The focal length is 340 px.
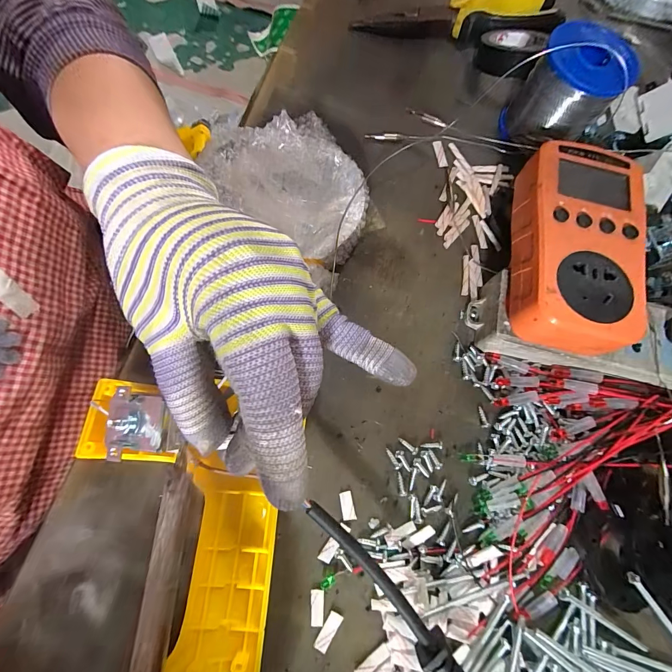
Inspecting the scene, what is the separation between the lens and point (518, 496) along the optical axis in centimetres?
20.5

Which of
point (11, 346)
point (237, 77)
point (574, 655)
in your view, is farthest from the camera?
point (237, 77)

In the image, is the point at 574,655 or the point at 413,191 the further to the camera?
the point at 413,191

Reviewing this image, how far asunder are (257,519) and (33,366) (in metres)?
0.141

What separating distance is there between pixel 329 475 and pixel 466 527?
9.0 cm

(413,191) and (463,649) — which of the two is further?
(413,191)

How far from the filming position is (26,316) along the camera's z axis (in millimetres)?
167

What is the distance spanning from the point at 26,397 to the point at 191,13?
173.5cm

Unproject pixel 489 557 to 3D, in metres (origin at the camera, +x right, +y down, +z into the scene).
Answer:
(0.091, 0.131, 0.199)

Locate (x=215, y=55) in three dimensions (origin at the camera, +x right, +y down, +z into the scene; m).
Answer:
(-0.441, -1.031, 1.237)

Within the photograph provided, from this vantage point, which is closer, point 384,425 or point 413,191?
point 384,425

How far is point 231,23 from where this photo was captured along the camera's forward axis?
1252 mm

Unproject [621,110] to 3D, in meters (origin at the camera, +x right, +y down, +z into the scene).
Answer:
(0.222, -0.175, 0.262)

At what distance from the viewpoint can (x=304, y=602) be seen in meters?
0.191

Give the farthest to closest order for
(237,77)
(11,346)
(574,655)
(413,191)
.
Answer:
(237,77) > (413,191) > (574,655) > (11,346)

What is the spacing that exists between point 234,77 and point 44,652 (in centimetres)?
154.3

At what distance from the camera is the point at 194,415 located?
14.3 centimetres

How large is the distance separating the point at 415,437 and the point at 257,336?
15.0 centimetres

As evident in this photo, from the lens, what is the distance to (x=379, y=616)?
7.53 inches

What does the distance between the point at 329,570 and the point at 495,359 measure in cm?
16.8

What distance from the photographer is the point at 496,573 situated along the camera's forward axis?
19.7cm

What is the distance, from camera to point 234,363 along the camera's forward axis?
110mm

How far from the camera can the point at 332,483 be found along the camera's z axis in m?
0.209
